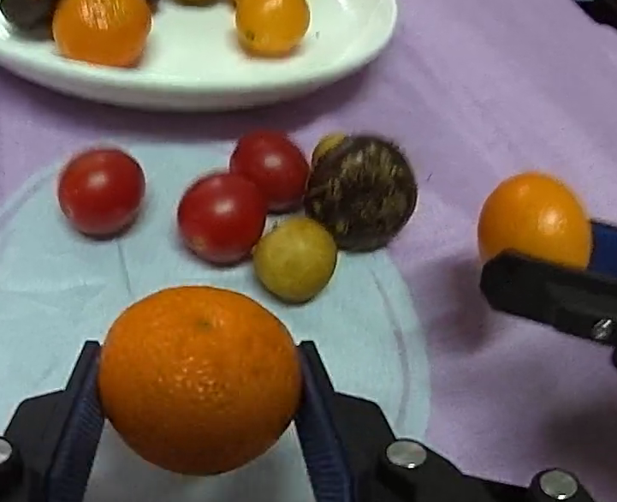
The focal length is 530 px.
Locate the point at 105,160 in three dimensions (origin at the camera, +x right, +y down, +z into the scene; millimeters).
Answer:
(-66, -30, 162)

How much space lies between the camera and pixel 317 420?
0.097 metres

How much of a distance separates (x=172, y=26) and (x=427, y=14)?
6.90 inches

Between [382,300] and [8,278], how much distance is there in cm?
13.1

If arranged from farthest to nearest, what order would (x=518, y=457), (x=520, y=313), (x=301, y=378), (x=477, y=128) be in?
1. (x=477, y=128)
2. (x=518, y=457)
3. (x=520, y=313)
4. (x=301, y=378)

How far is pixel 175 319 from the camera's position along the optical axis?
0.100m

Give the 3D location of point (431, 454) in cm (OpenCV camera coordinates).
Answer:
(2.2, 3.4, 8.3)

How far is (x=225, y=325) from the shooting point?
0.101 m

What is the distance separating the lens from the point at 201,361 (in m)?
0.094

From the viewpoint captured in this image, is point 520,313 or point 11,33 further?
point 11,33

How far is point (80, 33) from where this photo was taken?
18.7 centimetres

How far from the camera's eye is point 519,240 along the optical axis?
14.5 centimetres

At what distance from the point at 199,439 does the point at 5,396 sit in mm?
79

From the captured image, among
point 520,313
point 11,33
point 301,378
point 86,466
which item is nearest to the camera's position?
point 86,466

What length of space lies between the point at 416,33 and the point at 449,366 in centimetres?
21.2

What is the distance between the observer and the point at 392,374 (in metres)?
0.175

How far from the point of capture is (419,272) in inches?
7.98

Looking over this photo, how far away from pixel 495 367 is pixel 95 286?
5.77 inches

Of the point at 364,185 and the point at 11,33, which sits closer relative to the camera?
the point at 364,185

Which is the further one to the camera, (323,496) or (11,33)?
(11,33)

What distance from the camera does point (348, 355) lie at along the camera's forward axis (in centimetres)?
17.5

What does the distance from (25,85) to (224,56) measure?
96mm

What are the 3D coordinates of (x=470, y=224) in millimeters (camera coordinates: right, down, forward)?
(72, -11, 224)
